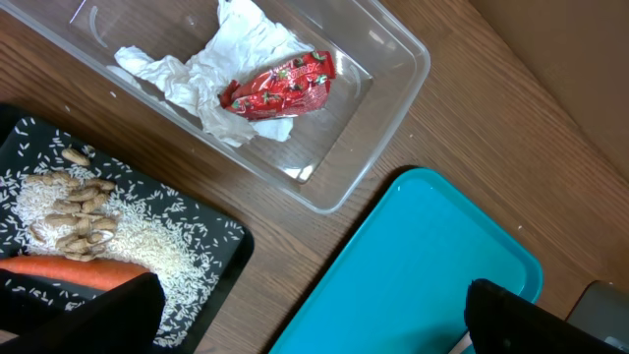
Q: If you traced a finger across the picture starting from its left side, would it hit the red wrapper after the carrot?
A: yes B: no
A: A
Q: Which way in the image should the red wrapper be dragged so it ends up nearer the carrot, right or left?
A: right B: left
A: B
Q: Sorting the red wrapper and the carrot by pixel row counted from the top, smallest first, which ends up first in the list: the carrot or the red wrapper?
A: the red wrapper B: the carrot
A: A
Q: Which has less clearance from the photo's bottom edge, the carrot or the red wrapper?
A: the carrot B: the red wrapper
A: A
